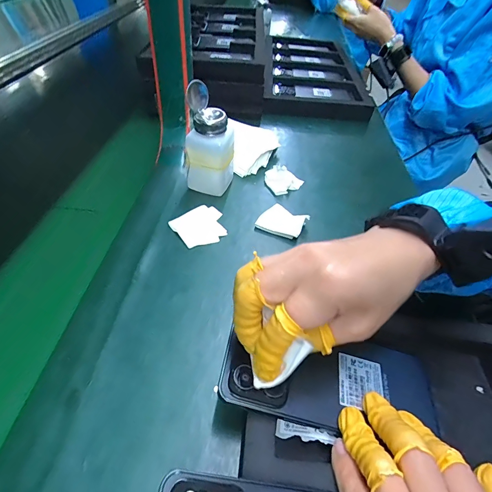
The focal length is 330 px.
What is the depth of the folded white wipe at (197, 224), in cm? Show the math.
Edge pixels: (179, 236), (222, 214)
Physical size ≈ 6.0 cm
Size in pixels = sqrt((222 - 179)^2 + (236 - 214)^2) = 48 px
Distance from the camera = focal length * physical size / size in pixels = 330 * 6.0 / 48 = 41.2 cm
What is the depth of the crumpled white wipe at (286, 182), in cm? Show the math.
Edge pixels: (269, 169), (296, 190)
Physical size ≈ 4.9 cm
Size in pixels = sqrt((296 - 269)^2 + (190 - 169)^2) = 34 px
Distance from the camera = focal length * physical size / size in pixels = 330 * 4.9 / 34 = 47.6 cm
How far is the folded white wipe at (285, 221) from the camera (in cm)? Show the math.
Edge pixels: (259, 215), (301, 231)
Physical size ≈ 5.6 cm
Size in pixels = sqrt((301 - 259)^2 + (231 - 215)^2) = 45 px
Distance from the camera = focal length * physical size / size in pixels = 330 * 5.6 / 45 = 41.1 cm
